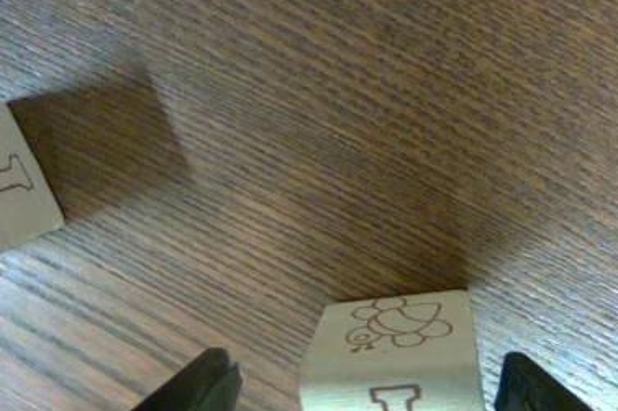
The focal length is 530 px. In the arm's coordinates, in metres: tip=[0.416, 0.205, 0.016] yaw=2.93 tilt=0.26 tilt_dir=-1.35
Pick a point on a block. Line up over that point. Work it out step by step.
Block: at (390, 392)
Where the gripper would land: (361, 378)
Offset right in the image ≈ 0.005 m
Offset up in the image ≈ 0.003 m
Image right, in the arm's axes = (cos(yaw), sin(yaw)) = (cos(2.93), sin(2.93)) = (-0.978, 0.210)
Image up, in the arm's axes = (-sin(yaw), cos(yaw)) = (-0.210, -0.978)
Move = offset right · image right + offset up · image up = 0.005 · (-0.978, 0.210) + 0.003 · (-0.210, -0.978) = (-0.006, -0.002) m
Target = tip + move = (0.416, 0.205) + (-0.006, -0.002) = (0.410, 0.203) m
Length of the move = √((-0.006)² + (-0.002)²) = 0.006 m
Lined up before the move (within 0.02 m)? 0.006 < 0.02, so yes
